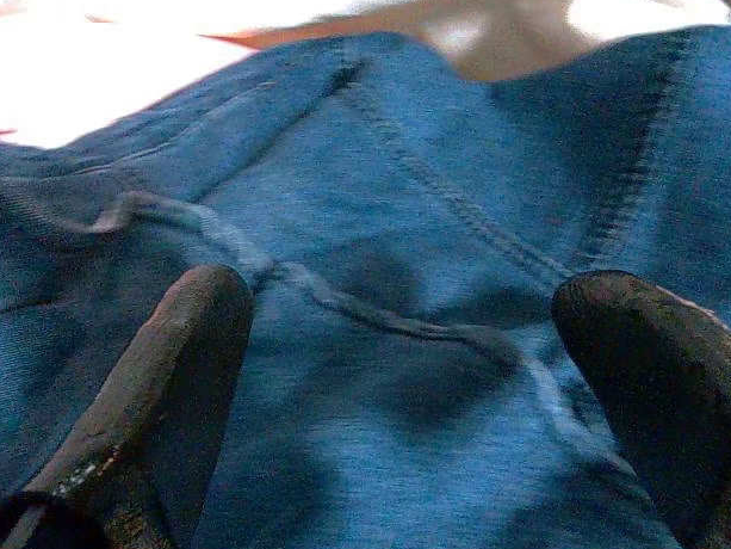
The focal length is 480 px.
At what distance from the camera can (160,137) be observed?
17.7cm

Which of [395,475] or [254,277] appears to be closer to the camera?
[395,475]

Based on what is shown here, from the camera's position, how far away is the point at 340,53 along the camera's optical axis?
0.19m

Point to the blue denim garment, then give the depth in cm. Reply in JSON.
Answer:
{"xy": [419, 283], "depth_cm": 14.8}

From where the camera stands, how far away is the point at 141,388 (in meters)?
0.06

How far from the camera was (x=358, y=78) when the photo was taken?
0.19m

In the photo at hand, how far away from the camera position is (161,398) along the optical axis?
0.06 meters

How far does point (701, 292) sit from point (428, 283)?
7.1 cm

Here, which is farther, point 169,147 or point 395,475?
point 169,147

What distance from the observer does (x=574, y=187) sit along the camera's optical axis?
0.15 meters

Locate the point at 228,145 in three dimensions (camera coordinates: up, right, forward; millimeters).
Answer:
(48, -51, 179)

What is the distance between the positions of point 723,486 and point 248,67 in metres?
0.19

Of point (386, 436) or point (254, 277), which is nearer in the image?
point (386, 436)

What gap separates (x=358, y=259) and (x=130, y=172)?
0.284 ft

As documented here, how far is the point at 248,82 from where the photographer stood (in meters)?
0.19

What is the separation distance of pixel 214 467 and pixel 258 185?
11.4 cm

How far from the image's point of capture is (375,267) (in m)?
0.15

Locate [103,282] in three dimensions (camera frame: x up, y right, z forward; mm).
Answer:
(-2, -79, 146)
